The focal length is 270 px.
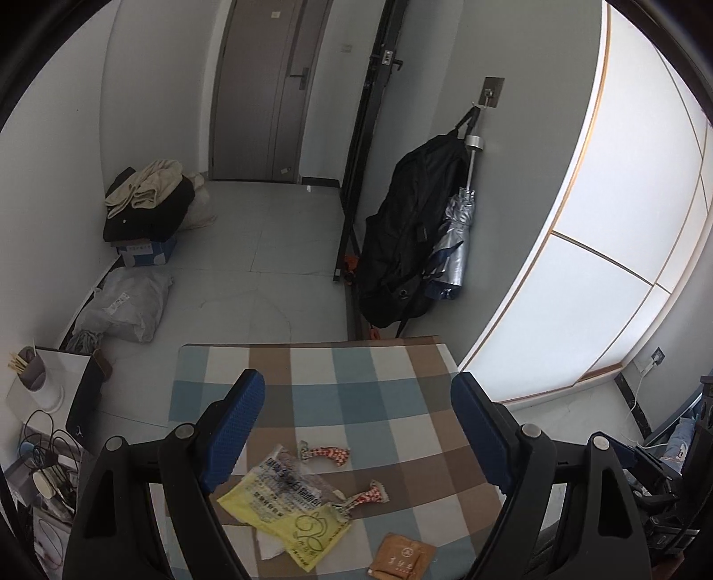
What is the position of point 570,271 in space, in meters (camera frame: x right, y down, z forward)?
(0.411, -0.062, 0.406)

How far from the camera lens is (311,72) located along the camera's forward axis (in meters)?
1.643

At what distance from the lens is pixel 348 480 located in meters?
0.279

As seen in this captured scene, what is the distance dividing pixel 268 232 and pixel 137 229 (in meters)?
0.802

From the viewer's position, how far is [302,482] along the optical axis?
25.0cm

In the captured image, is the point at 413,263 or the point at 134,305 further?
the point at 134,305

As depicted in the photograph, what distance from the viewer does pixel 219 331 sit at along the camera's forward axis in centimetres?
92.9

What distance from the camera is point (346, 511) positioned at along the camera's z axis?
0.240 m

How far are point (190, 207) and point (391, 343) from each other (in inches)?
54.57

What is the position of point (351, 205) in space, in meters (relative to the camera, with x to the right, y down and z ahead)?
(-0.016, -0.386, 1.032)

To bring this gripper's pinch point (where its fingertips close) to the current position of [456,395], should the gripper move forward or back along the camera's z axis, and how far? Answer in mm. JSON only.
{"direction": "back", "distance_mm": 26}

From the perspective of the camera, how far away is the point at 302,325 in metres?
1.045

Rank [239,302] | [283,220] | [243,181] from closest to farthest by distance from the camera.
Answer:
[239,302], [283,220], [243,181]

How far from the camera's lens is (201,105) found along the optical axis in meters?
1.581

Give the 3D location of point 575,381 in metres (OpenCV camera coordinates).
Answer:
(0.932, 0.326, 0.854)

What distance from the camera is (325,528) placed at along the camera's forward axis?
0.223 m

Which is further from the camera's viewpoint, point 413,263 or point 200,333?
point 200,333

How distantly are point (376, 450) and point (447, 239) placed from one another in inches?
14.89

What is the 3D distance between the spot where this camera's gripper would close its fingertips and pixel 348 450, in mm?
226

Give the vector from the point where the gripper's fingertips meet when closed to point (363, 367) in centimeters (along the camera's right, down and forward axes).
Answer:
(1.2, 6.2, 28.0)

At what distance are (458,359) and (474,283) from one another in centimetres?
16.1

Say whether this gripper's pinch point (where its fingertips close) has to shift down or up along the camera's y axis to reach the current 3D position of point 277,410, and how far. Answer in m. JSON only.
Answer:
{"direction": "down", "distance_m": 0.104}

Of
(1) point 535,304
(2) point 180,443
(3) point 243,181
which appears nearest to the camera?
(2) point 180,443

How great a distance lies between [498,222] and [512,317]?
17.8 centimetres

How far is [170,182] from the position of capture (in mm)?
939

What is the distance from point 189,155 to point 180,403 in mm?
2262

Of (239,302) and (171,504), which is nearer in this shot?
(171,504)
